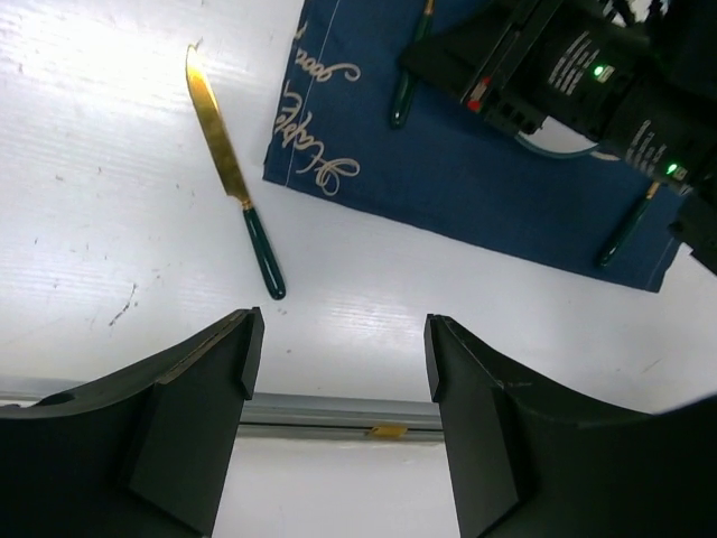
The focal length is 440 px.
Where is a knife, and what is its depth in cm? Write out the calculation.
Pixel: (230, 181)
Endpoints: (187, 55), (278, 299)
Size in pixels = sqrt((278 - 187)^2 + (299 - 55)^2) = 260 px
Physical size: about 19.3 cm
Depth = focal length * physical size / size in pixels = 440 * 19.3 / 260 = 32.7 cm
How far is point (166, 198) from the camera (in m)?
0.326
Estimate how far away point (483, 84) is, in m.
0.260
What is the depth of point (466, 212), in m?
0.398
